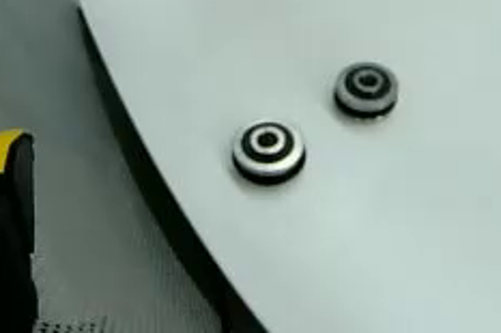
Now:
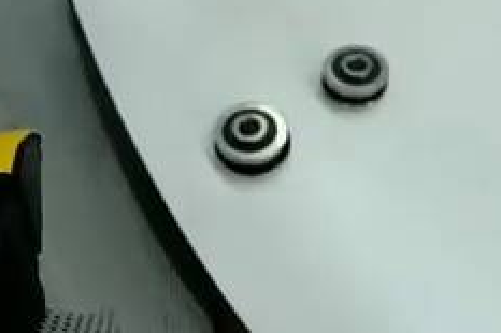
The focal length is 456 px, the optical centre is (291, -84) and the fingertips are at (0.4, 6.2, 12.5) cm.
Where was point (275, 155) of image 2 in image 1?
[291, 167]
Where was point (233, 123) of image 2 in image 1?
[251, 136]
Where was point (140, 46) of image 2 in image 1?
[153, 59]
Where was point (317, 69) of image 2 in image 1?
[329, 85]
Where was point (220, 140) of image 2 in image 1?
[238, 152]
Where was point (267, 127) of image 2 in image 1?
[284, 140]
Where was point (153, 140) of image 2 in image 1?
[169, 151]
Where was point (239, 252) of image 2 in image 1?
[257, 260]
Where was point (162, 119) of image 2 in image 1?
[178, 131]
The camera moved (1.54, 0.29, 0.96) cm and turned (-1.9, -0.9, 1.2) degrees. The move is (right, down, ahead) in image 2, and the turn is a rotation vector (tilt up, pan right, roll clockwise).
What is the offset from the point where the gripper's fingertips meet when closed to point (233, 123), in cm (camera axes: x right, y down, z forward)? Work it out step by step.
Same point in image 1: (251, 136)
Lens distortion: significant, but it mostly cancels in the depth
With the camera's turn undone = (251, 136) rotated by (1.9, 0.9, -1.2) degrees = (263, 118)
Shift in x = 263 - 233 = 30 px
Pixels from centre = 263 - 291 = -28 px
Depth = (focal length * move right - pixels from centre * move ahead) / shift = (456 * 1.54 - (-28) * 0.96) / 30 = (702.24 - (-26.88)) / 30 = 729.12 / 30 = 24.3 cm
Right of the camera ~ -3.4 cm
Down from the camera ~ 12.0 cm
Offset = (right, down, depth) - fingertips = (-3.4, 12.0, 24.3) - (0.4, 6.2, 12.5) = (-3.8, 5.8, 11.8) cm
Between the fingers? no
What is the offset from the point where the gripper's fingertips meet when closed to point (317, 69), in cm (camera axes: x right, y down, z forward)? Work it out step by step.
Same point in image 1: (329, 85)
Lens distortion: small
With the camera's turn undone = (329, 85) rotated by (1.9, 0.9, -1.2) degrees = (339, 67)
Shift in x = 339 - 317 = 22 px
Pixels from centre = 339 - 291 = 48 px
Depth = (focal length * move right - pixels from centre * move ahead) / shift = (456 * 1.54 - 48 * 0.96) / 22 = (702.24 - 46.08) / 22 = 656.16 / 22 = 29.8 cm
Right of the camera ~ 1.7 cm
Down from the camera ~ 10.5 cm
Offset = (right, down, depth) - fingertips = (1.7, 10.5, 29.8) - (0.4, 6.2, 12.5) = (1.3, 4.3, 17.3) cm
Between the fingers? no
